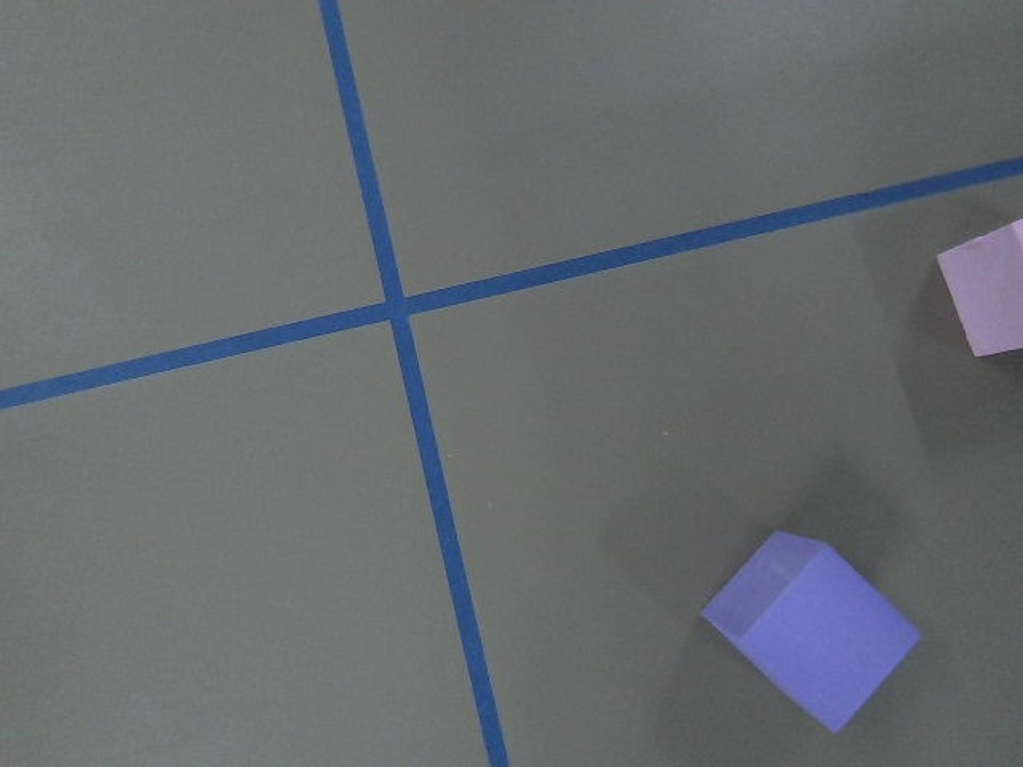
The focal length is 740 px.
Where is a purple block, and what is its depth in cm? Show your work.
Location: (796, 611)
Opposite edges: (765, 675), (858, 575)
Size in the image = sqrt((858 - 765)**2 + (675 - 575)**2) = 137 px
Physical size ~ 6.2 cm
Distance = focal length * physical size / size in the image = 740 * 6.2 / 137 = 33.5 cm
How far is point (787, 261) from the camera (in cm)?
41.4
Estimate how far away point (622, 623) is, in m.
0.397
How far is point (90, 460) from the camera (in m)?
0.386
